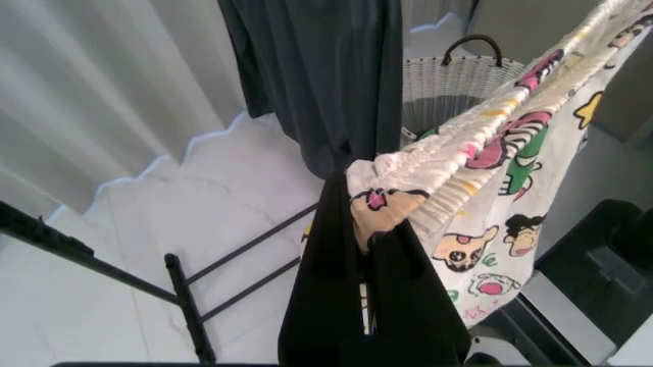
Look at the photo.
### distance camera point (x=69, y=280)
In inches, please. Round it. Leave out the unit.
45

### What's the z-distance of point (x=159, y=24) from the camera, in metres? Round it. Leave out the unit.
1.00

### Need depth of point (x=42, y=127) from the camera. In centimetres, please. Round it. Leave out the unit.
105

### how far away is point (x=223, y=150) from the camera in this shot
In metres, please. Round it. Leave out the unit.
1.38

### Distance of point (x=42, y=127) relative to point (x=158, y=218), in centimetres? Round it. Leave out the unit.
46

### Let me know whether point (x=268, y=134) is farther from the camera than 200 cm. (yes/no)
no

